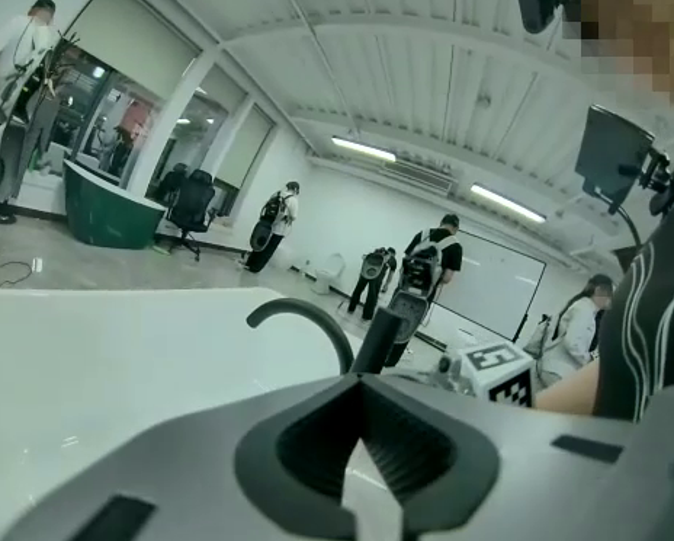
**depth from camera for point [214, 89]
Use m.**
Approximately 2.254m.

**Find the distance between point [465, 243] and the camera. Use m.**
Approximately 2.064m.

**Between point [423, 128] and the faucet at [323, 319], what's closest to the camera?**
The faucet at [323, 319].

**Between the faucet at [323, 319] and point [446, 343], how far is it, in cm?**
Approximately 391.0cm.

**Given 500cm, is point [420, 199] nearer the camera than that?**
Yes.

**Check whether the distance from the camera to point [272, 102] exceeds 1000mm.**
Yes.

